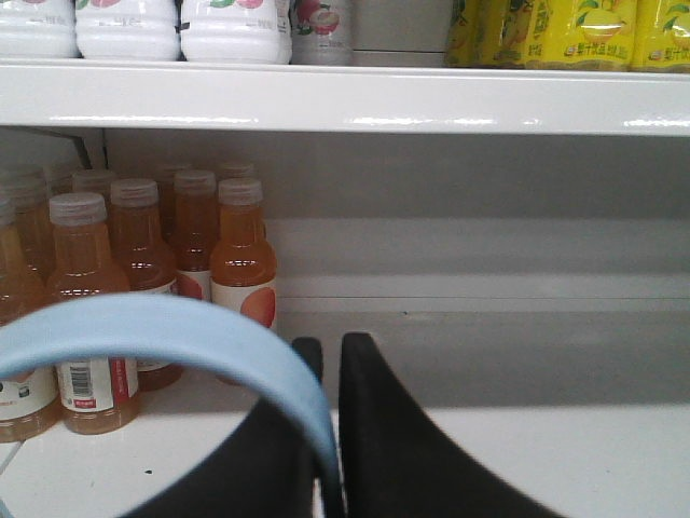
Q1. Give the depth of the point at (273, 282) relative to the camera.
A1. 49.9 centimeters

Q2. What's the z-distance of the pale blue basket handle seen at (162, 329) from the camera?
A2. 8.8 centimeters

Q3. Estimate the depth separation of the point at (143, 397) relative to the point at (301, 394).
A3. 41.4 centimeters

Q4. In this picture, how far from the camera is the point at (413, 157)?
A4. 62.2 centimeters

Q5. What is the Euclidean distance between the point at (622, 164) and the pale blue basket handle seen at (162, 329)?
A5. 66.7 centimeters

